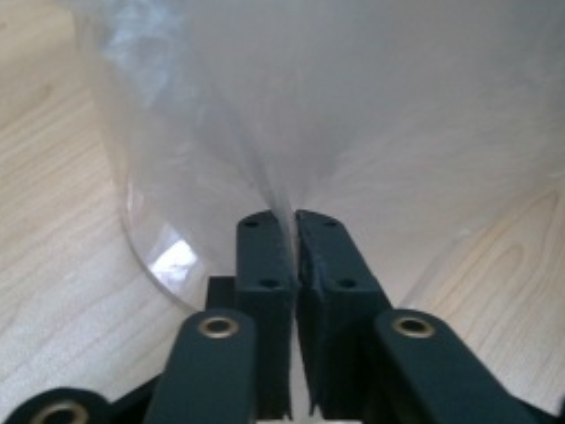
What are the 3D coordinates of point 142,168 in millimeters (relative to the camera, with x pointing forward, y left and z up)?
(217, 65, 20)

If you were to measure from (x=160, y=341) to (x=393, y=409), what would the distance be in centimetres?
13.0

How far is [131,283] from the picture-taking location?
0.188 m

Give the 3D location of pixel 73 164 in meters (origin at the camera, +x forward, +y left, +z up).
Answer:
(0.215, 0.097, 0.022)

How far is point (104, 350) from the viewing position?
6.73 inches

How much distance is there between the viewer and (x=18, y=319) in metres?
0.170

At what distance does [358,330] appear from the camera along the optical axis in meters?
0.080

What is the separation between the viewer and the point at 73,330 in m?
0.172

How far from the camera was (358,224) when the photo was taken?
232 mm

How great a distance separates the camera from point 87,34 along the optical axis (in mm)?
250

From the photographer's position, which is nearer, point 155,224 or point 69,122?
point 155,224

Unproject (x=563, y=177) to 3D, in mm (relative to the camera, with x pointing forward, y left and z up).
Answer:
(276, -153, 18)

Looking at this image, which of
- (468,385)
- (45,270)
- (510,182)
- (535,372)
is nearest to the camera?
(468,385)

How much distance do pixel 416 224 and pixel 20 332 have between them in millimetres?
180

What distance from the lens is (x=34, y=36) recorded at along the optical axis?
0.258m

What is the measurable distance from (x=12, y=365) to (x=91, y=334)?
0.094 feet

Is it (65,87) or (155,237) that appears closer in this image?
(155,237)

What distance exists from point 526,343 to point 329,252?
0.158 metres

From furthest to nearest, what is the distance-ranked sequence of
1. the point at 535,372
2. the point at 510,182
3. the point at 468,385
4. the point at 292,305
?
the point at 510,182
the point at 535,372
the point at 292,305
the point at 468,385

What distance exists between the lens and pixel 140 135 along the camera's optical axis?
0.724 feet

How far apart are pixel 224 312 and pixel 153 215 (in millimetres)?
141

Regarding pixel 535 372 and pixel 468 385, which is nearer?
pixel 468 385

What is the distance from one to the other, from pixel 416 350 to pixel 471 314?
0.159 meters
